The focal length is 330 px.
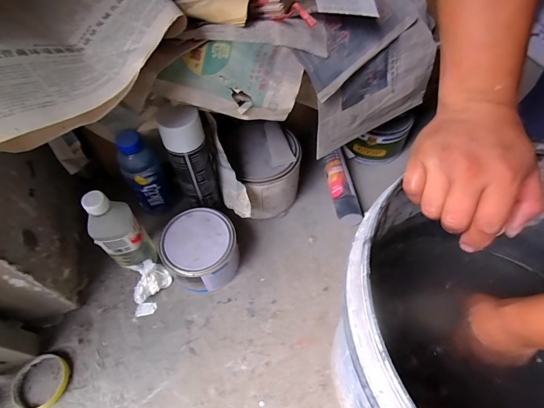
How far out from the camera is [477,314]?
1.268 feet

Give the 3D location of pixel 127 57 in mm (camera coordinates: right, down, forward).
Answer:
(-157, -159, 353)

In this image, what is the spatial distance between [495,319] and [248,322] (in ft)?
1.226

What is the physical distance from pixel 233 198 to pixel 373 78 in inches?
12.45

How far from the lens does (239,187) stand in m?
0.570

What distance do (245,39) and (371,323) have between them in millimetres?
360

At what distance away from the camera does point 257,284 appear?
622 millimetres

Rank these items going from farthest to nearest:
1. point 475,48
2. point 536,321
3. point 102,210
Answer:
1. point 102,210
2. point 536,321
3. point 475,48

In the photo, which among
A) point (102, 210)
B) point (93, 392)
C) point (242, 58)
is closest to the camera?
point (242, 58)

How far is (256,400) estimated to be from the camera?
0.522 metres

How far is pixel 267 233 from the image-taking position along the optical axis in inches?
26.74

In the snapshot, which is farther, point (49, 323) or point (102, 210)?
point (49, 323)

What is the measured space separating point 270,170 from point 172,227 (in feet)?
0.676

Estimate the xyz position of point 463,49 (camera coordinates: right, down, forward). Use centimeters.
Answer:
(15.4, -12.5, 26.3)

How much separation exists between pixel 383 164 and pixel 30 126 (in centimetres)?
69.1

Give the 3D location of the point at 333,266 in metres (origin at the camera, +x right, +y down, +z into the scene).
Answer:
(0.120, 0.122, 0.636)

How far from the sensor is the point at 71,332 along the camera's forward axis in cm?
58.6

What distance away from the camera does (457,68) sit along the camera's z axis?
0.891 feet

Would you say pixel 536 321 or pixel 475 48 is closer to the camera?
pixel 475 48

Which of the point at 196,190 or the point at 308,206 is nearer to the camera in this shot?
the point at 196,190

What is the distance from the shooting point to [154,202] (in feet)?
2.163

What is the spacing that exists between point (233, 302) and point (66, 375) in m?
0.297

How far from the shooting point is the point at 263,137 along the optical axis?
654mm
